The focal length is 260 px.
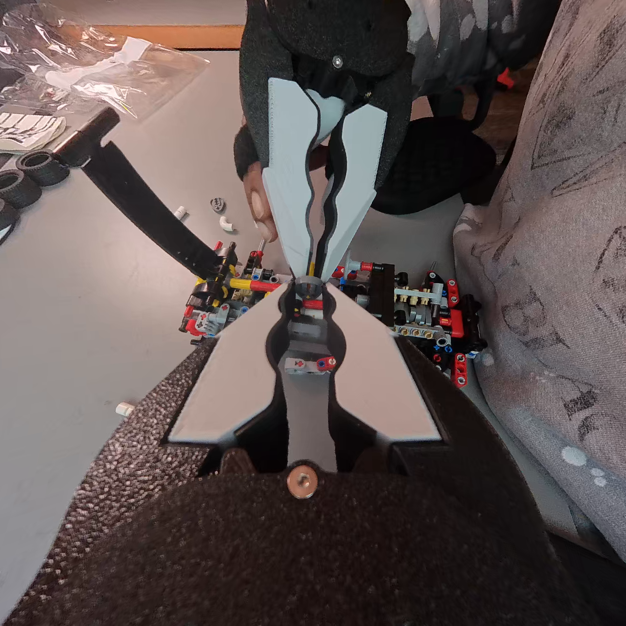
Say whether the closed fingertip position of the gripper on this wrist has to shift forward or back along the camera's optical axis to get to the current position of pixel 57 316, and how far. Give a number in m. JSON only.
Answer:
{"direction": "forward", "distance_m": 0.083}

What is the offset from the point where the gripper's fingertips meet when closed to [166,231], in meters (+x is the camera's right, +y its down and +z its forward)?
(-0.090, -0.036, 0.009)

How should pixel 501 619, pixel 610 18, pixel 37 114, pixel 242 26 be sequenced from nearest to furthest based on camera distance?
pixel 501 619
pixel 610 18
pixel 37 114
pixel 242 26

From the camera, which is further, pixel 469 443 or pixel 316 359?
pixel 316 359

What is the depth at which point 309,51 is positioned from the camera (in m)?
0.12

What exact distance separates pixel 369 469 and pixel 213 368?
0.173ft

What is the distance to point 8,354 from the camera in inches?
8.63

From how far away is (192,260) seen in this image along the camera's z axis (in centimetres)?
17.8

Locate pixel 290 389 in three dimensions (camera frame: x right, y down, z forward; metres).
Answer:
(-0.017, 0.059, 0.203)

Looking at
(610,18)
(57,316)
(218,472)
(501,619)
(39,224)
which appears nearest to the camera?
(501,619)

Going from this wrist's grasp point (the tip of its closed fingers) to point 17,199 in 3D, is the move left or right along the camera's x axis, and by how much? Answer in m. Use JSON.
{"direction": "left", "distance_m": 0.334}

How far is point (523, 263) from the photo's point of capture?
0.15 metres

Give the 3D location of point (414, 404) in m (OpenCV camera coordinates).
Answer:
(0.028, 0.025, 0.072)

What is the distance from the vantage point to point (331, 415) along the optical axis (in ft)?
0.26

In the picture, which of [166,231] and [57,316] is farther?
[57,316]

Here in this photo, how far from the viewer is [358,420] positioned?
68 millimetres

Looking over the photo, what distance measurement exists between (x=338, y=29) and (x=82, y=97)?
1.558 feet

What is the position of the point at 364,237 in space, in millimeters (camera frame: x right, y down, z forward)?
(54, -79, 277)

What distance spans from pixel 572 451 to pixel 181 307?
28.7 cm

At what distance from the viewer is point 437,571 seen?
41 mm

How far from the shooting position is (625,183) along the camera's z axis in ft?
0.38

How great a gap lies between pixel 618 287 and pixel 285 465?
0.20 m

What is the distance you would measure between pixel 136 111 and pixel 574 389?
1.907ft

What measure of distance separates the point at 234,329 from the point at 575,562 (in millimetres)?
217

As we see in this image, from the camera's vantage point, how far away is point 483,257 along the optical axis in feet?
0.62

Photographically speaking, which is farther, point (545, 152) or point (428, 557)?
point (545, 152)

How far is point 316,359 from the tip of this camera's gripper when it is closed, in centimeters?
7.9
